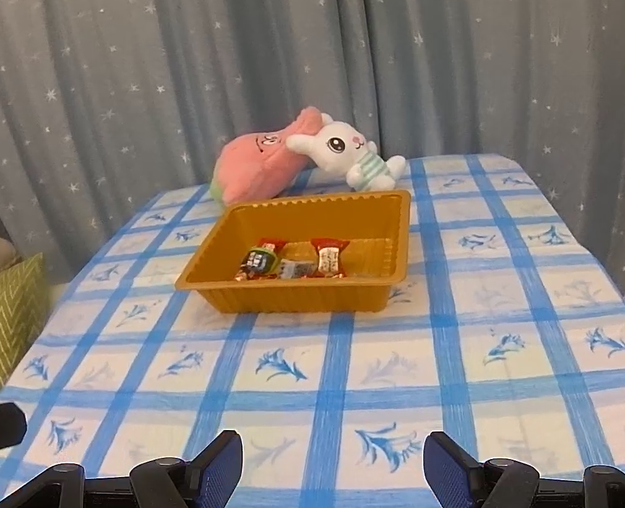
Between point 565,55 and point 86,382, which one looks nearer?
point 86,382

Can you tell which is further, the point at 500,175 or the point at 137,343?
the point at 500,175

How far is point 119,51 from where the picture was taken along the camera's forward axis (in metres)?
0.950

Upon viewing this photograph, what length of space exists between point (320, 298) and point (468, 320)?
17.0cm

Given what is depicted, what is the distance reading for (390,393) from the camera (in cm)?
42.0

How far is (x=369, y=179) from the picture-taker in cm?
75.9

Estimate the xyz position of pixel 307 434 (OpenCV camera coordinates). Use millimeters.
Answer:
(-6, 161, 393)

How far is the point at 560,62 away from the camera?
846 mm

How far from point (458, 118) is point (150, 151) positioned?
0.728 meters

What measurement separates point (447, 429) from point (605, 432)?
14.6cm

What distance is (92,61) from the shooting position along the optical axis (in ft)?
3.173

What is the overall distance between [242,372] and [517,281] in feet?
1.134

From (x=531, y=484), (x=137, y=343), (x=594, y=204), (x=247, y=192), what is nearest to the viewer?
(x=531, y=484)

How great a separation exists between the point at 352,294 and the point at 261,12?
2.497ft

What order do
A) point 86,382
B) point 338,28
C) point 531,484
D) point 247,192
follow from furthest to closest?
point 338,28 → point 247,192 → point 86,382 → point 531,484

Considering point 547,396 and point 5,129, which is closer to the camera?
point 547,396

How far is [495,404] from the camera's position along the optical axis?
37.9 cm

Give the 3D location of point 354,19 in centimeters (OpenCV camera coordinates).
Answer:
(7.9, -48.9, 86.8)

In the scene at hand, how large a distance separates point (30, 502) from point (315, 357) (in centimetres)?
42.7

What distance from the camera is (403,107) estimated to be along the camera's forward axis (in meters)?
0.953

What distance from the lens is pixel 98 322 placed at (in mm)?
622

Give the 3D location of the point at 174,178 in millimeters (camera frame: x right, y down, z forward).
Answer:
(-340, -194, 1106)

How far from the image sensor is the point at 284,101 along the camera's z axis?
106.5 centimetres
